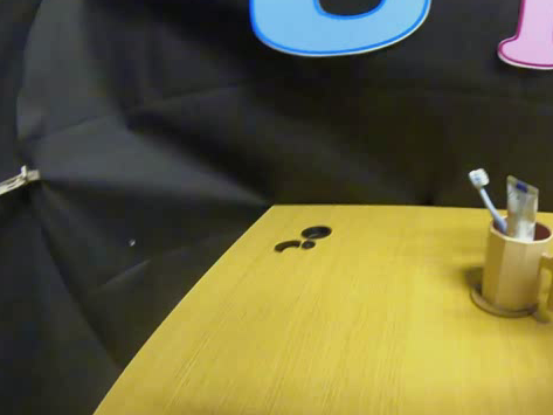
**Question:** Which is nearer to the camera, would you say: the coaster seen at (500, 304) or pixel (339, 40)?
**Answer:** coaster seen at (500, 304)

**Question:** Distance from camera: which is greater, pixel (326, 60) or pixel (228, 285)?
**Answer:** pixel (326, 60)

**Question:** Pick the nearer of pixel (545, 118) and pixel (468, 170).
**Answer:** pixel (545, 118)

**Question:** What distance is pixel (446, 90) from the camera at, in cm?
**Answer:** 55.4

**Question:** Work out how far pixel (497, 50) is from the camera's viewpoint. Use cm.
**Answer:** 49.1

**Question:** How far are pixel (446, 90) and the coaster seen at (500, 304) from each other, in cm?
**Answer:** 40.9

